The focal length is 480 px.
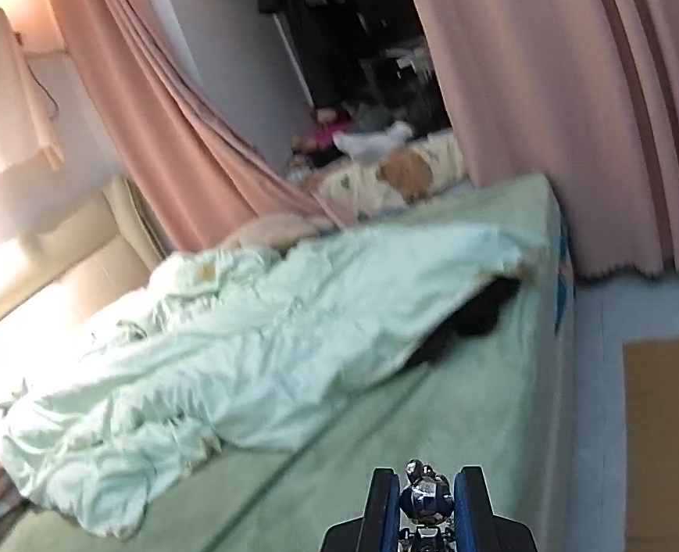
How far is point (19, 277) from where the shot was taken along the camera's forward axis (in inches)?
71.44

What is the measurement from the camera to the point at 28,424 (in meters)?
1.046

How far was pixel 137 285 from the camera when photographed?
2.310m

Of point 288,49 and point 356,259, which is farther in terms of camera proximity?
point 288,49

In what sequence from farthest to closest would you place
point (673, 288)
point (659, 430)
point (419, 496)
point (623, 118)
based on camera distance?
point (673, 288) → point (623, 118) → point (659, 430) → point (419, 496)

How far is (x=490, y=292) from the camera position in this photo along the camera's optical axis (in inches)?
31.34

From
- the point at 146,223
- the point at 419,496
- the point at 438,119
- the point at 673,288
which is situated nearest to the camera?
the point at 419,496

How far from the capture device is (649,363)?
3.589 feet

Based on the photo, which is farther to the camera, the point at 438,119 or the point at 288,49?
the point at 288,49

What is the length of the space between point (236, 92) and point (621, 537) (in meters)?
2.228

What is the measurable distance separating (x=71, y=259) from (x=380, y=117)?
5.262ft

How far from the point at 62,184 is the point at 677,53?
100.32 inches

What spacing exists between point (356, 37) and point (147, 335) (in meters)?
1.702

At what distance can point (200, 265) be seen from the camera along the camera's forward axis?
1.507 m

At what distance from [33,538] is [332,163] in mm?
1980

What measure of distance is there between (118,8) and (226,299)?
1560 millimetres

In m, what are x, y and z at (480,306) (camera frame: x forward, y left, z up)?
(0.776, -0.233, -0.049)

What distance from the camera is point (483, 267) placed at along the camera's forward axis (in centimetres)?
81.1

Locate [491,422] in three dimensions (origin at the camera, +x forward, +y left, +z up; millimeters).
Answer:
(577, -194, -187)

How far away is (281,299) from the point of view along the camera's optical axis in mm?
1230

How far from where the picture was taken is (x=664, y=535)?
0.648 metres

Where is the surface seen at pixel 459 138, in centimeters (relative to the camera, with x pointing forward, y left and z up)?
(157.2, -38.9, 47.9)
